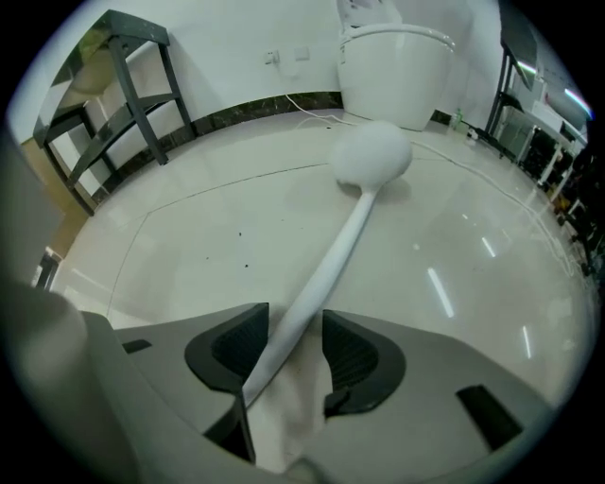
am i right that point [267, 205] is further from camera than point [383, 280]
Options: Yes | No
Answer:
Yes
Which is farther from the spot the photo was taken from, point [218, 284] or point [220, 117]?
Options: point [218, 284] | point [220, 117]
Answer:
point [220, 117]
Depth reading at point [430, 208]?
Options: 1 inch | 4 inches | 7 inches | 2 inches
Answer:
7 inches
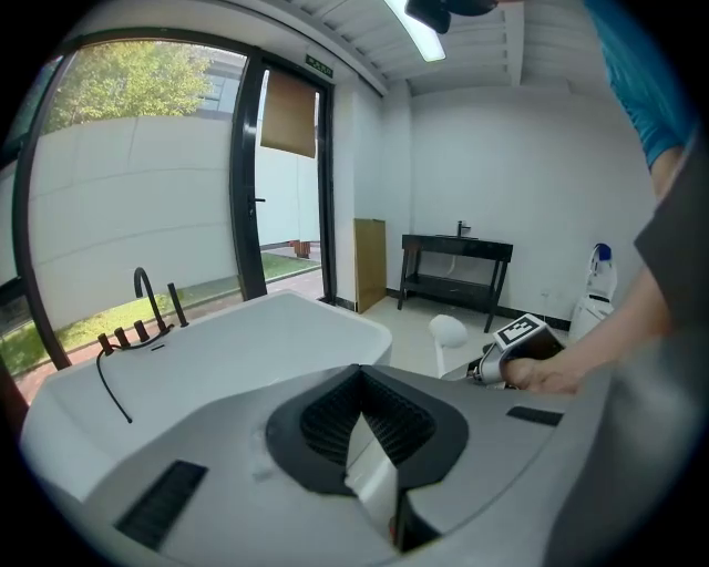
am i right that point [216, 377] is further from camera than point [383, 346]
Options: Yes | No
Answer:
Yes
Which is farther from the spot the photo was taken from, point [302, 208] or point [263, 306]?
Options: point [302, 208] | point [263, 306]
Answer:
point [302, 208]
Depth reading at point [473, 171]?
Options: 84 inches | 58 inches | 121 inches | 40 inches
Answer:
58 inches
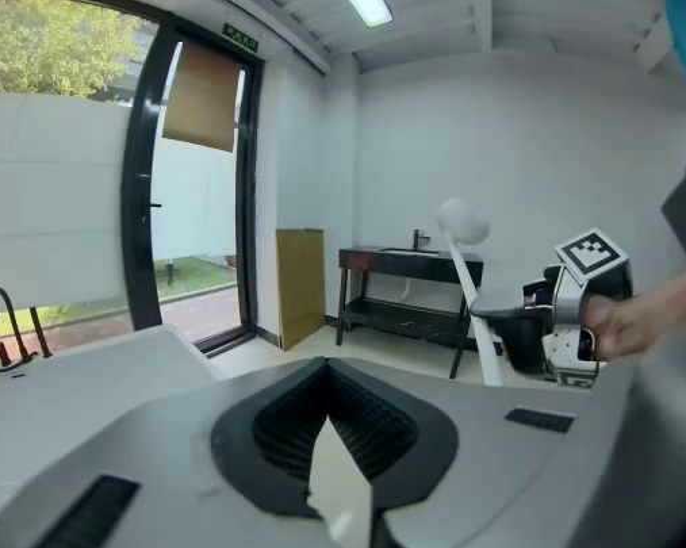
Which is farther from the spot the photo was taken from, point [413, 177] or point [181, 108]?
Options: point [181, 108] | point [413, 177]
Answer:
point [413, 177]
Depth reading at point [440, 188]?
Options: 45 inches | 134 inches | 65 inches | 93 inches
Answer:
65 inches
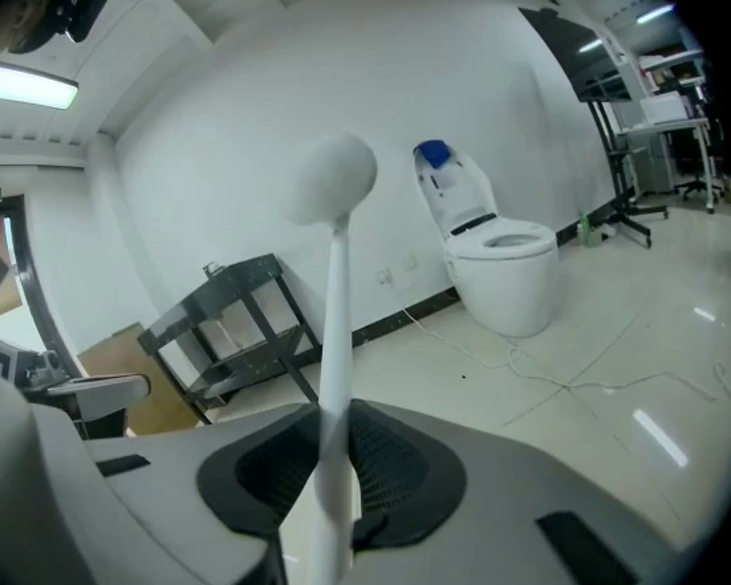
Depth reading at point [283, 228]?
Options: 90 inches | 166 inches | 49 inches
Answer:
49 inches
